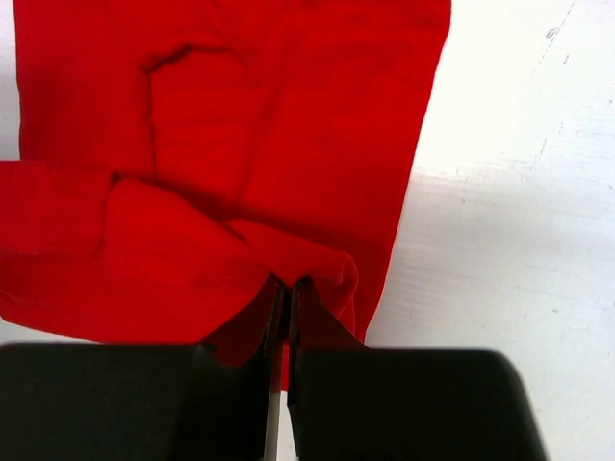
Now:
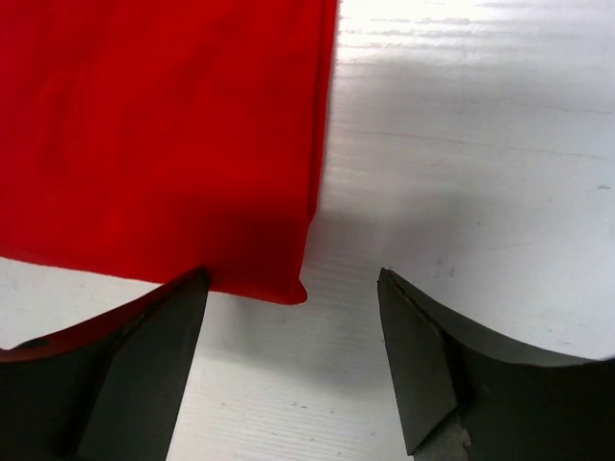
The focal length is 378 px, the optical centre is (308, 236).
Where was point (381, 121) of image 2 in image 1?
[427, 263]
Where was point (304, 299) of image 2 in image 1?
hidden
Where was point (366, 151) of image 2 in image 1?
[417, 278]
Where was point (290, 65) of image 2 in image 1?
[379, 229]
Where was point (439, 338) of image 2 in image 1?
on the gripper
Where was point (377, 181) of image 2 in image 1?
[422, 296]
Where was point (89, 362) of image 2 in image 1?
on the gripper
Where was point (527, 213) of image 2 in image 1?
[512, 323]
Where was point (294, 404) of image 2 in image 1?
hidden
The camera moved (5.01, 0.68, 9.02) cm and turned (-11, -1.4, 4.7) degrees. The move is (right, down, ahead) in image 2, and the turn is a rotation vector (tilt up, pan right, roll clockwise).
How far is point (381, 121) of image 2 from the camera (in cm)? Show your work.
Match in image 1: (427, 263)
Lens distortion: small
Without the rotation = (427, 263) rotated by (11, 1.4, -4.7) degrees = (437, 180)
Shift in y = 180 − 121 = 59 px
Pixels from centre = 180 − 236 = -56 px
Depth = (focal length × move down − pixels from centre × move ahead) / shift = (378 × 0.68 − (-56) × 9.02) / 59 = (257.04 − (-505.12)) / 59 = 762.16 / 59 = 12.9 cm
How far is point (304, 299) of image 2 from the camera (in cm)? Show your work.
Match in image 1: hidden, so can't triangulate
Depth by eye ≈ 16.3 cm
